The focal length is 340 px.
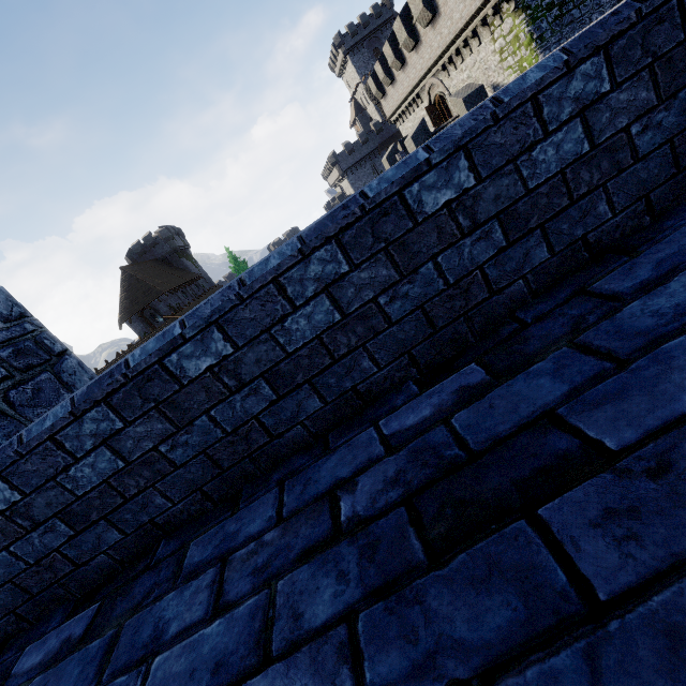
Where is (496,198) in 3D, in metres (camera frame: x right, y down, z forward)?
(0.78, -0.73, 1.74)

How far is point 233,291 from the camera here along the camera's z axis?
175 cm

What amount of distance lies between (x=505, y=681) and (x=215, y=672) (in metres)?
1.01

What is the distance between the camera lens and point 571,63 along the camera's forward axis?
1.58 metres

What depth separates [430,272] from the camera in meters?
1.82

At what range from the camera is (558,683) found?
0.73 meters

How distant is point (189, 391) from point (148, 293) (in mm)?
45773

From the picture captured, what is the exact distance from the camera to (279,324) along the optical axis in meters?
1.81

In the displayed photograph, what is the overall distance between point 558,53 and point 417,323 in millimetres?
1408

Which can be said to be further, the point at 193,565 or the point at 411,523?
the point at 193,565

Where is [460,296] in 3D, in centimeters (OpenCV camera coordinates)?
(64, -26, 188)

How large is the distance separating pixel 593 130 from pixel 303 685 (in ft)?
8.39

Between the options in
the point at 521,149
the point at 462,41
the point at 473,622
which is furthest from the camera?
the point at 462,41

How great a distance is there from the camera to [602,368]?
1.31 metres

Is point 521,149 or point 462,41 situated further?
point 462,41

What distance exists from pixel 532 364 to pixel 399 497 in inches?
32.5

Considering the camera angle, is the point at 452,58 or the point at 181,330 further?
the point at 452,58

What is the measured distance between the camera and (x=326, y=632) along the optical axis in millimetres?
1105

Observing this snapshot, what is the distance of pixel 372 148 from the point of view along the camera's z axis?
60750 millimetres

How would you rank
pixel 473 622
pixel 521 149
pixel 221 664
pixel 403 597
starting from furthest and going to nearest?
pixel 521 149 → pixel 221 664 → pixel 403 597 → pixel 473 622

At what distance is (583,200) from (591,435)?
131 centimetres

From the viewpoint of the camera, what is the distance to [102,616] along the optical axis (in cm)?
192

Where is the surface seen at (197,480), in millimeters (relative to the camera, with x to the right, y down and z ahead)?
(-872, 827, 2059)
